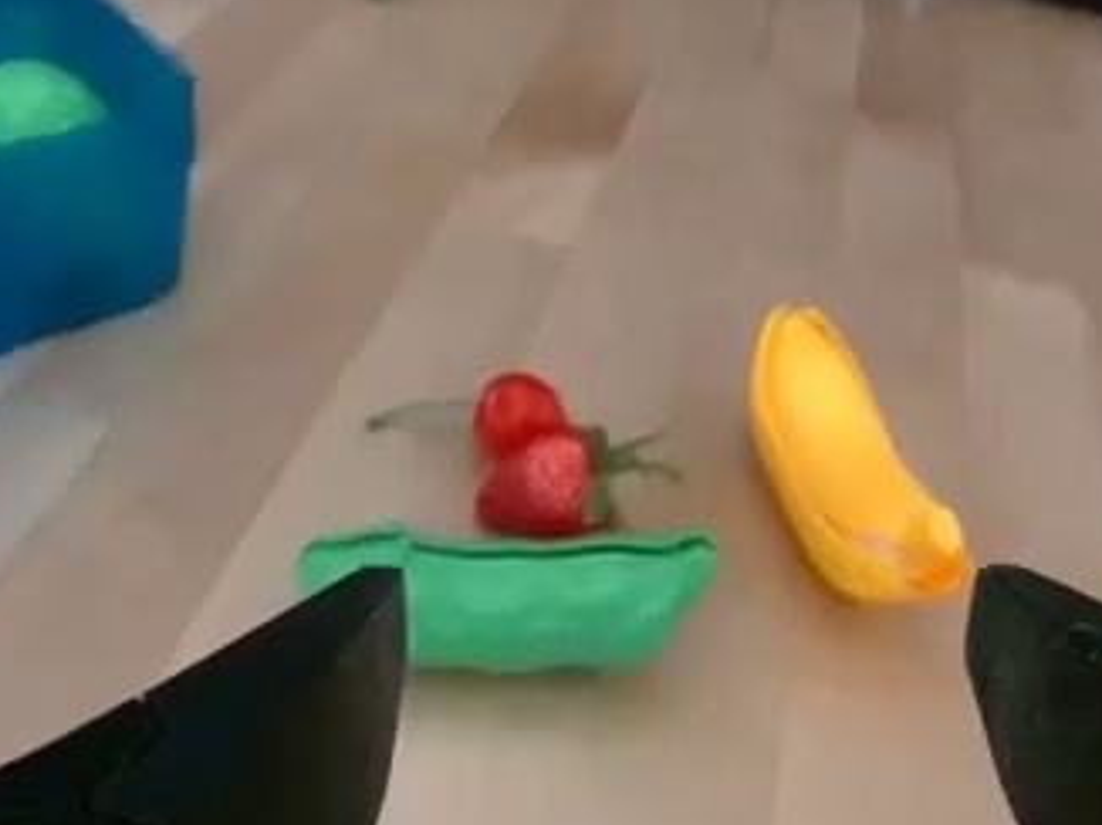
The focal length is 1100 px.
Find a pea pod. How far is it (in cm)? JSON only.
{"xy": [522, 606], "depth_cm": 23.5}
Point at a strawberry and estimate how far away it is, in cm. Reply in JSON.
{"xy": [542, 498], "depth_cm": 26.6}
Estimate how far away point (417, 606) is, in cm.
23.3
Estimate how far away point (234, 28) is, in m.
0.459
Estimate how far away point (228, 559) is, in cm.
26.2
